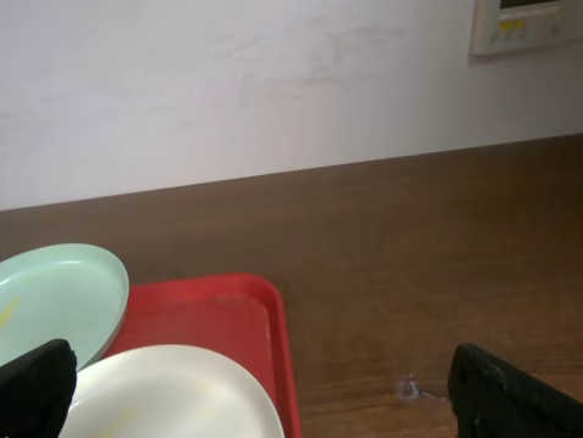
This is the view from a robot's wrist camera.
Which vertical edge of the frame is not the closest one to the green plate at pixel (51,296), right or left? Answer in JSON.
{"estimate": "right"}
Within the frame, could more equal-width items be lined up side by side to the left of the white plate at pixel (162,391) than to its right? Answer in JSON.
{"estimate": "no"}
